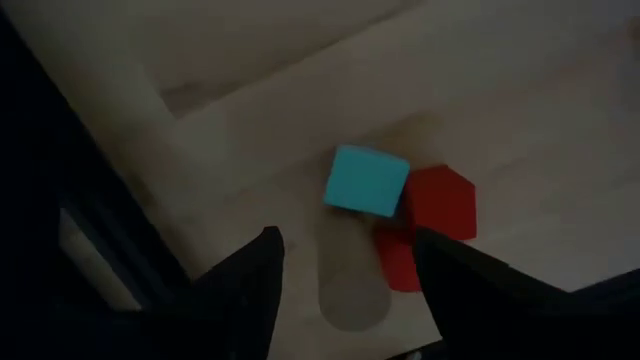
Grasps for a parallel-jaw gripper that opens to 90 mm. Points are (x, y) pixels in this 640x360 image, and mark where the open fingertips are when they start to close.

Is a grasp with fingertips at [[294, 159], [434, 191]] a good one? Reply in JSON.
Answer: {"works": false, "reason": "finger_hits_object"}

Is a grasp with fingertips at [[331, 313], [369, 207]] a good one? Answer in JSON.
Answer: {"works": true}

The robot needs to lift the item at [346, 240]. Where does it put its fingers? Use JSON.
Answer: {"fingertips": [[277, 231], [426, 263]]}

